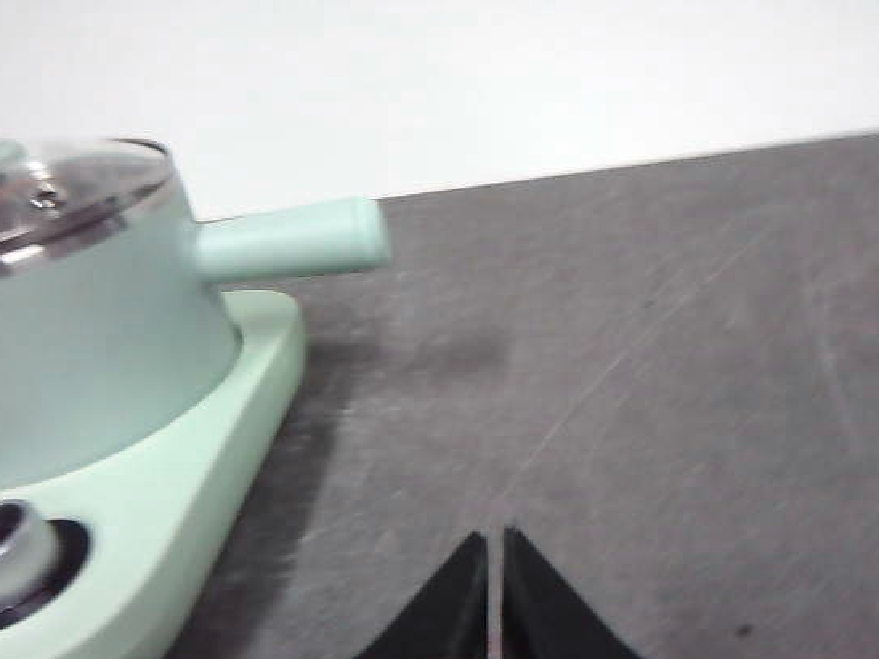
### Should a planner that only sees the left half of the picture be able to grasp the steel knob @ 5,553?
Yes

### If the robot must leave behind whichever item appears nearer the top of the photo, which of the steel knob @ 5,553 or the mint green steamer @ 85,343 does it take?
The steel knob

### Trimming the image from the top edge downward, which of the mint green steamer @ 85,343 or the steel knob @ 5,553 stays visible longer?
The steel knob

